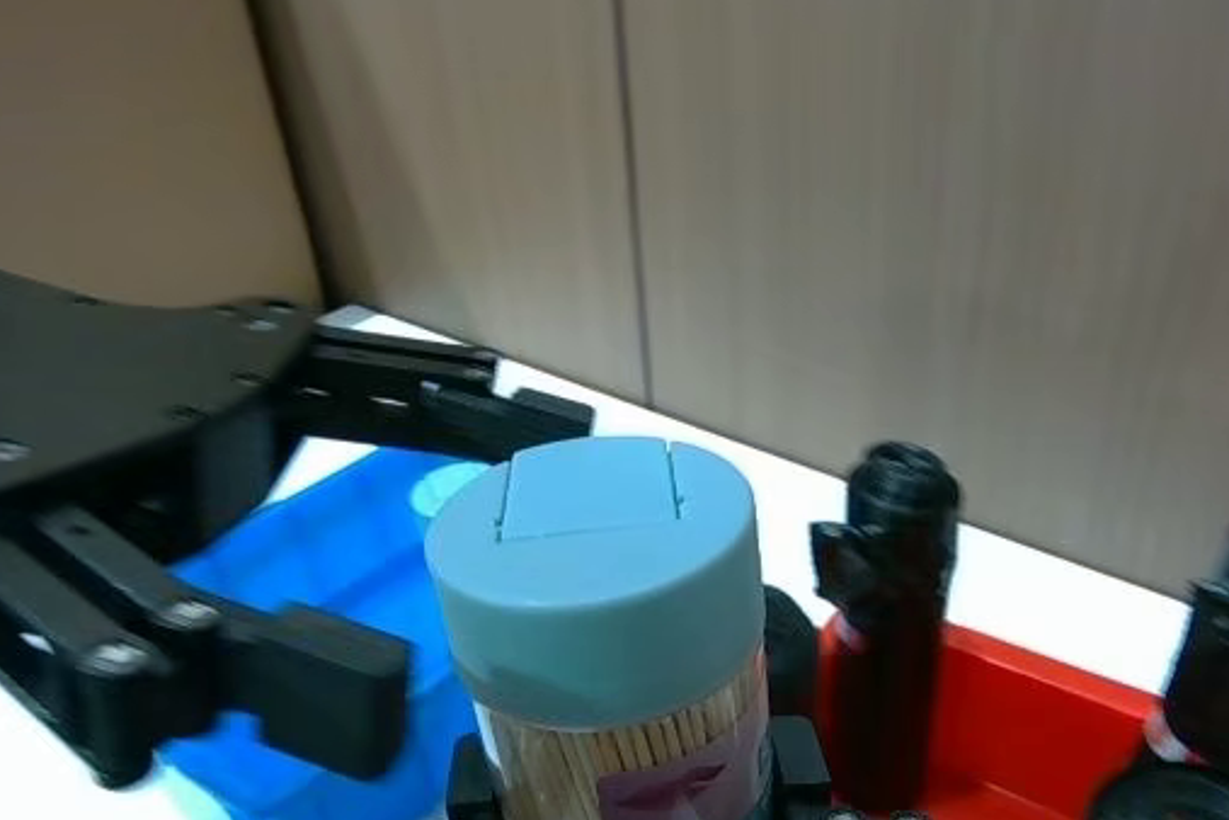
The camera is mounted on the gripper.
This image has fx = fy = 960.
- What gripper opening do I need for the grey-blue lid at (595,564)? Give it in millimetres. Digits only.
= 42
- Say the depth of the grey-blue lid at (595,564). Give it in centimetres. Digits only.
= 12.0
